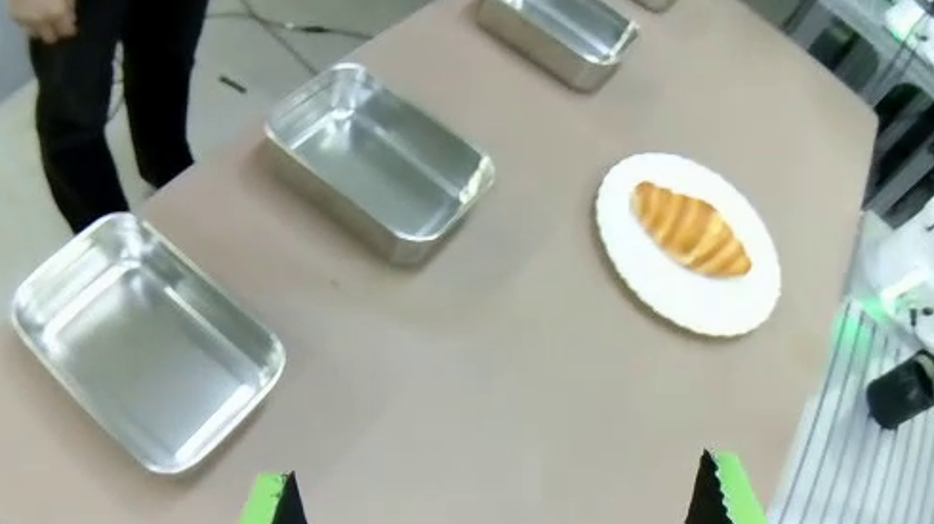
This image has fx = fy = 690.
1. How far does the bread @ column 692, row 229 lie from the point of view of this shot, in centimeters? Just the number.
68.0
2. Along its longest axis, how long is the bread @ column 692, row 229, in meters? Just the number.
0.140
